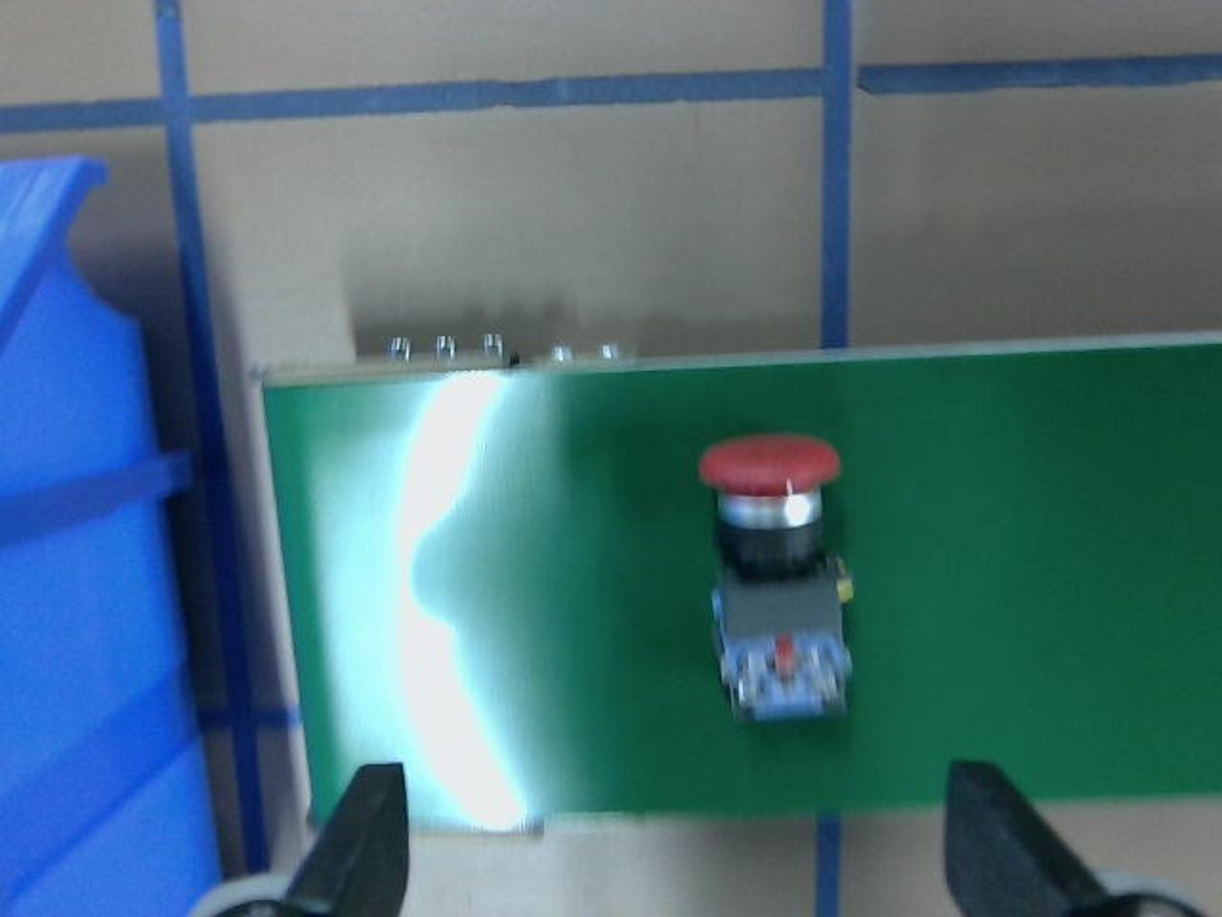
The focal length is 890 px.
Prompt: Longest visible extent of the red button seen at (778, 463)?
Response: Judging from the image, the red button seen at (778, 463) is about 4.2 cm long.

Prompt: How far away does the blue bin sit from the point where this was shot?
Response: The range from the camera to the blue bin is 29.2 cm.

